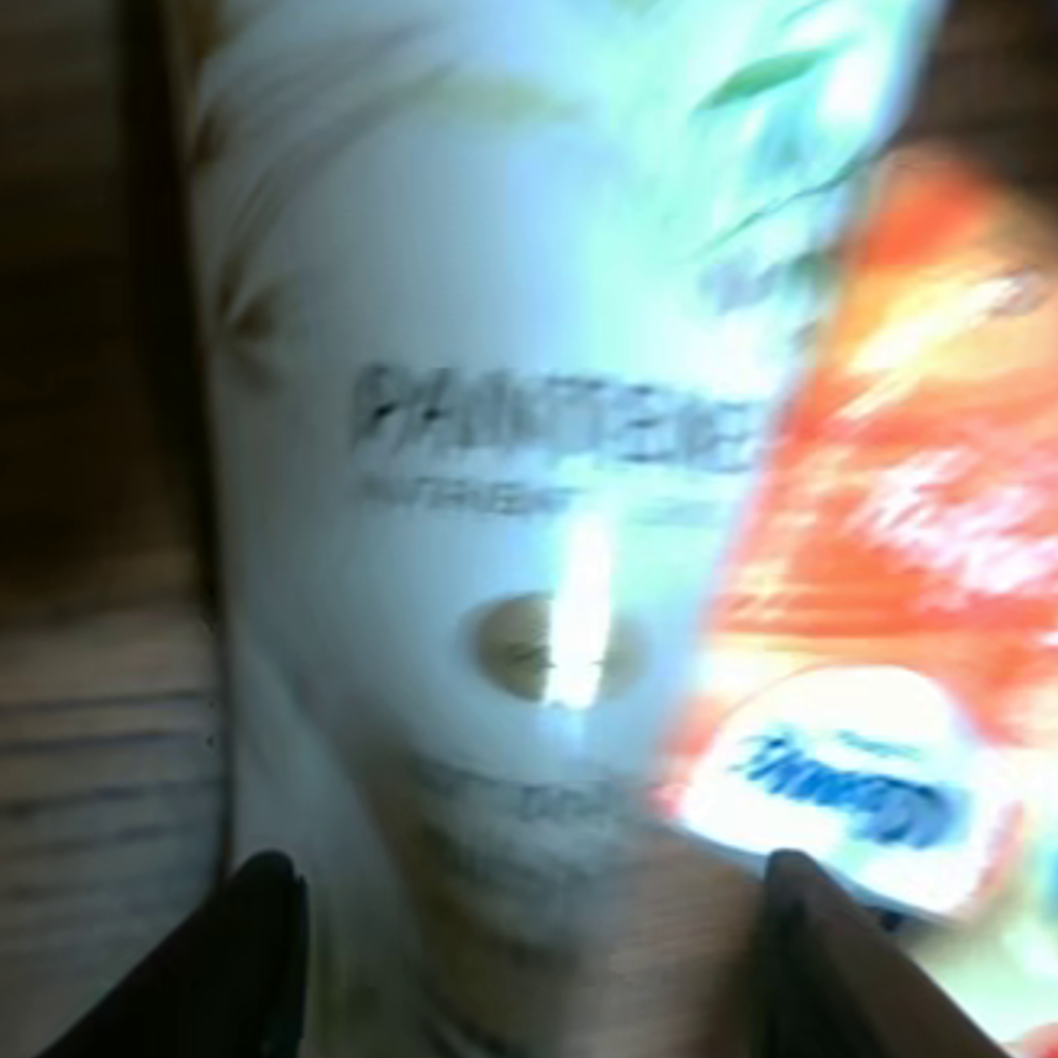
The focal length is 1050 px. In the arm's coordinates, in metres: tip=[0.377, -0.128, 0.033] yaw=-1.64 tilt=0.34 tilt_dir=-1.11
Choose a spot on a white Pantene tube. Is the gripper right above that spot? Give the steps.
White Pantene tube: at (530, 146)
Where the gripper would land: (499, 908)
Gap right in the picture ≈ 0.000 m
Gap up in the picture ≈ 0.065 m
Picture right, in the arm's axes = (cos(yaw), sin(yaw)) = (cos(-1.64), sin(-1.64)) = (-0.069, -0.998)
Picture up, in the arm's axes = (-sin(yaw), cos(yaw)) = (0.998, -0.069)
Move = gap right × picture right + gap up × picture up = 0.000 × (-0.069, -0.998) + 0.065 × (0.998, -0.069) = (0.065, -0.004) m
Goal = tip + move = (0.377, -0.128) + (0.065, -0.004) = (0.442, -0.132) m
Distance to move = √(0.065² + (-0.004)²) = 0.065 m
Lined up (within 0.02 m)? 0.065 ≥ 0.02, so no
